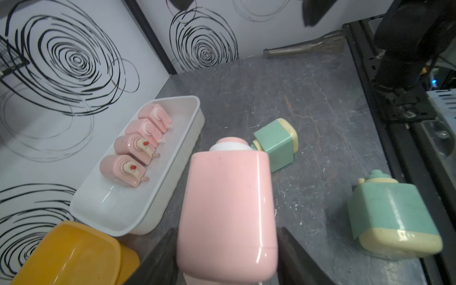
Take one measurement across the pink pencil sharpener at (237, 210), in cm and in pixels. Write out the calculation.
True size ≈ 5.1 cm
Opposite edges: (181, 210), (274, 210)
Size in pixels = 274 - 181 = 93 px
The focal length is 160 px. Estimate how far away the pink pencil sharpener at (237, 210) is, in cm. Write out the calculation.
Depth = focal length · true size / size in pixels = 160 · 5.1 / 93 = 8.8 cm
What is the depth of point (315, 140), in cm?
33.3
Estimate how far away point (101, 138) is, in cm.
54.5
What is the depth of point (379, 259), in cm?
20.8
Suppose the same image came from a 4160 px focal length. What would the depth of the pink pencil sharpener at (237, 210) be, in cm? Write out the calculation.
Depth = focal length · true size / size in pixels = 4160 · 5.1 / 93 = 228.1 cm
